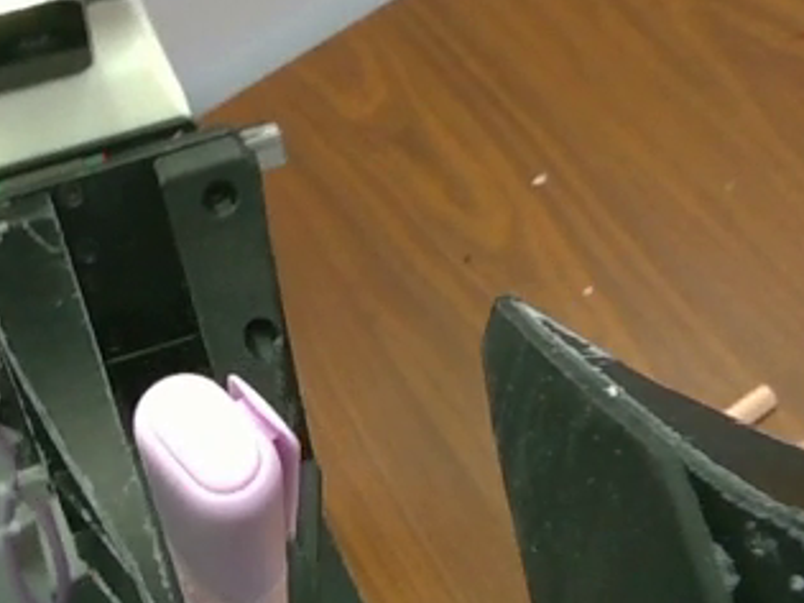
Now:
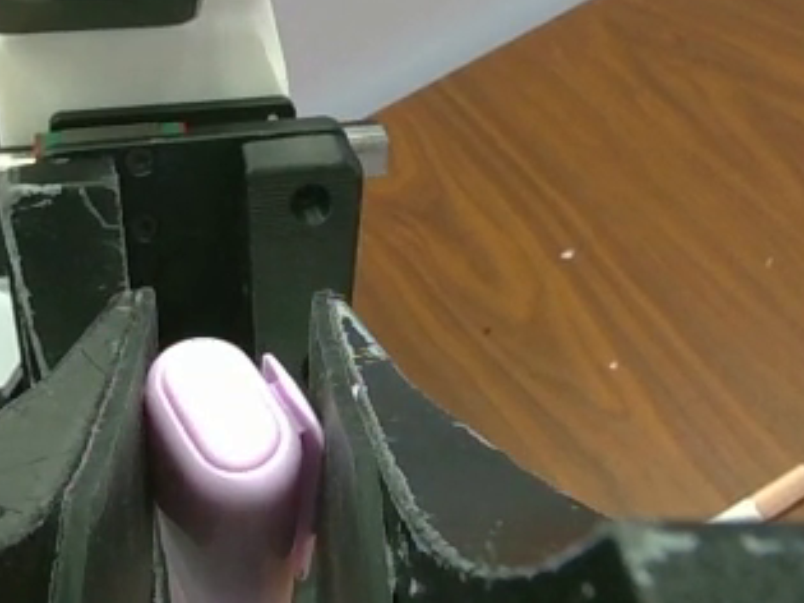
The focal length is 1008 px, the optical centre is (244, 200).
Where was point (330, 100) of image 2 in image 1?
[289, 21]
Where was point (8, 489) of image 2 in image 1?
on the gripper
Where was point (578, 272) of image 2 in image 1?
[550, 197]
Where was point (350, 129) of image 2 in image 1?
moved
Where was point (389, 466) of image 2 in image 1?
on the gripper
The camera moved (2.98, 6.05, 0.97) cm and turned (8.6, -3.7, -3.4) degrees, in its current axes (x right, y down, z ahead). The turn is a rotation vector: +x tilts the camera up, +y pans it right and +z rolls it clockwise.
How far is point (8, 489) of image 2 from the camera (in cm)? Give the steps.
Same point in image 1: it moves with the camera, so can't triangulate
Depth ≈ 8.0 cm
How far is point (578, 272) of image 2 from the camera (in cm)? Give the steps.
Same point in image 1: (550, 197)
Lens distortion: small
With the camera's turn undone = (550, 197) rotated by (-8.6, 3.7, 3.4) degrees = (622, 372)
Shift in y = 372 − 272 = 100 px
Pixels from centre = 372 − 200 = 172 px
Depth = (focal length × move down − pixels from centre × move ahead) ÷ shift = (1008 × 6.05 − 172 × 0.97) ÷ 100 = (6098.4 − 166.84) ÷ 100 = 5931.56 ÷ 100 = 59.3 cm
